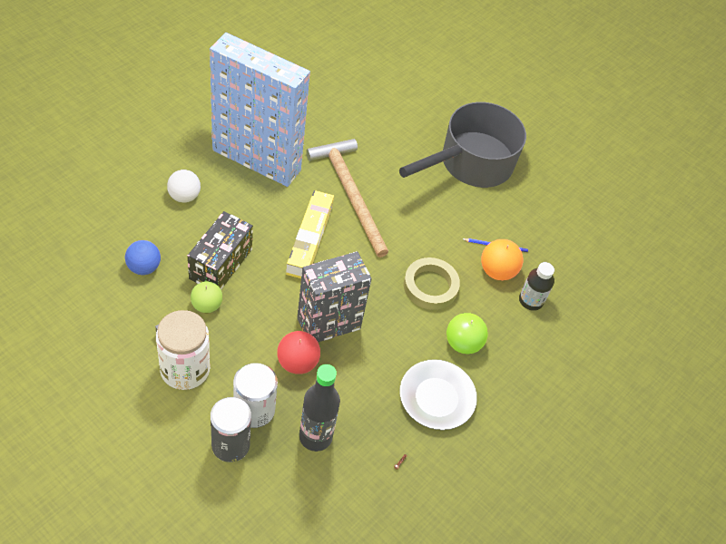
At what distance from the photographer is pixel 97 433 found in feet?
5.198

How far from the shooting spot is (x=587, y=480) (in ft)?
5.386

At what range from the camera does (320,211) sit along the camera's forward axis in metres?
1.873

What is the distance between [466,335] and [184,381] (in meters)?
0.520

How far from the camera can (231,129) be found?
6.235ft

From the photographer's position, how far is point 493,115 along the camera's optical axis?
205.7cm

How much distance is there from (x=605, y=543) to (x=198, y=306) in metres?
0.840

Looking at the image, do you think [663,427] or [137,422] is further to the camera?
[663,427]

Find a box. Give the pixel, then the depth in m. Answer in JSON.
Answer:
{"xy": [333, 296], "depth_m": 1.625}

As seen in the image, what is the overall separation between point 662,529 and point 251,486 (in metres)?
0.717

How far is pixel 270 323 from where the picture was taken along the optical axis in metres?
1.753

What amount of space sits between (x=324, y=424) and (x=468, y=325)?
14.06 inches

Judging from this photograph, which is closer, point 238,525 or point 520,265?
point 238,525

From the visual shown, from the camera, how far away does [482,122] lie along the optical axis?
208.0 cm

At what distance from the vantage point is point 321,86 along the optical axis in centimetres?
213.8

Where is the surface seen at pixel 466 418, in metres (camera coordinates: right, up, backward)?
(0.188, -0.266, -1.665)

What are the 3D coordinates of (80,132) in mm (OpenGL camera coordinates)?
(-607, 299, -1971)
